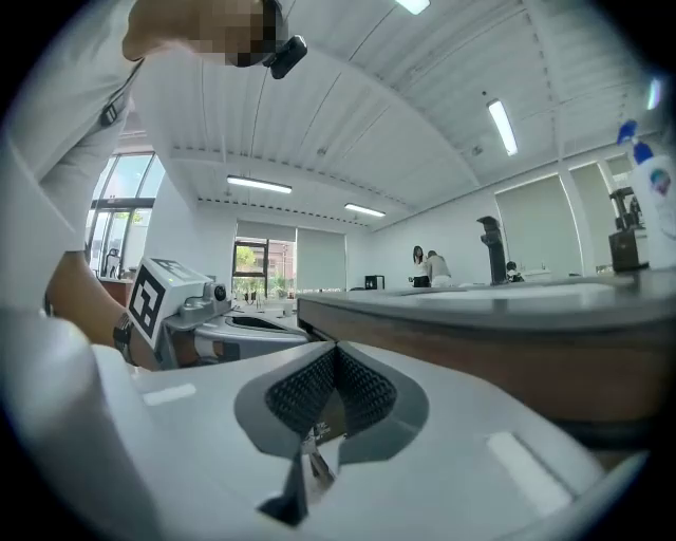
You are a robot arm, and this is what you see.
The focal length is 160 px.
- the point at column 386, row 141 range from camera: 2.04 m.
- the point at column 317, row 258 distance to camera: 5.05 m.
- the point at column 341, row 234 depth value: 5.48 m.
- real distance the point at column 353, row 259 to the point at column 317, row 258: 1.25 m.
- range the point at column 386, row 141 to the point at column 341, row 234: 3.59 m.
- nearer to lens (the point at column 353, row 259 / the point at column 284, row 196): The point at column 284, row 196.
